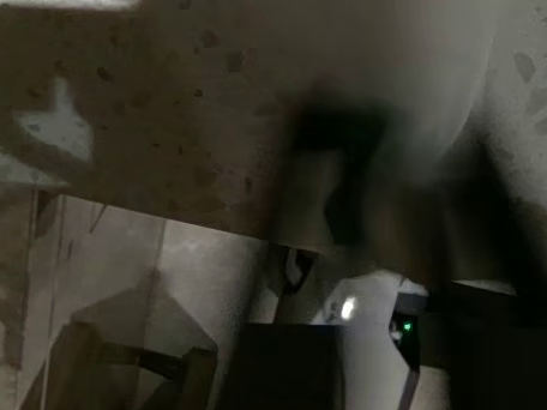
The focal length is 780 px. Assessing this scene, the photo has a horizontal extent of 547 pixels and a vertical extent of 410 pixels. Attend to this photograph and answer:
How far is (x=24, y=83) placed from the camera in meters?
0.15

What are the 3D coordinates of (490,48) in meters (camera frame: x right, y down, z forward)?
(0.037, -0.027, 0.130)

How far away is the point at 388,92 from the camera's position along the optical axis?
5.04 inches

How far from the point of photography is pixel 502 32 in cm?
13.1

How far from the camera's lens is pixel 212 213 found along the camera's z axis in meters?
0.16

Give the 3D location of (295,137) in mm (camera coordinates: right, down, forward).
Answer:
(4, -13, 144)

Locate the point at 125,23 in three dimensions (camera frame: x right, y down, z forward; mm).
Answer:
(-27, -33, 141)

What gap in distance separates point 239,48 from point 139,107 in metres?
0.02

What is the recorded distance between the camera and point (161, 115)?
0.491ft

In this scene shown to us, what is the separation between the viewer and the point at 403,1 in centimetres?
12.1

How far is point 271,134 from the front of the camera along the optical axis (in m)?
0.15

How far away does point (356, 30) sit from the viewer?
0.411 ft

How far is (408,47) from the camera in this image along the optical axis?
0.409 feet
